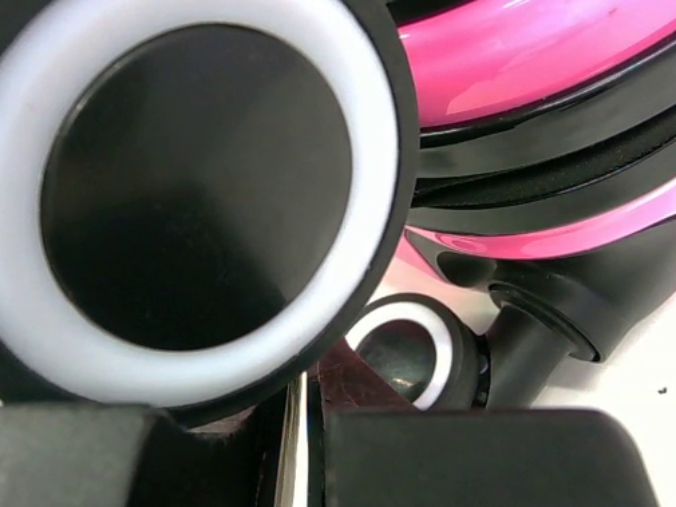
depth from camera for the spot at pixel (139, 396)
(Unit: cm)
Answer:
6.7 cm.
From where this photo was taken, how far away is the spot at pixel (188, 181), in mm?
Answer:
64 mm.
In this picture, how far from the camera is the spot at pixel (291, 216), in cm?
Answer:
7.2 cm.
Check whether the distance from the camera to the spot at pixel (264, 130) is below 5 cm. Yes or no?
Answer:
No.
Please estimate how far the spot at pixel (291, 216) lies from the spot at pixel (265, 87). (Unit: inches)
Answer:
0.7 in.
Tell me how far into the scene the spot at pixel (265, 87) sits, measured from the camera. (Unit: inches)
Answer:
2.5 in.
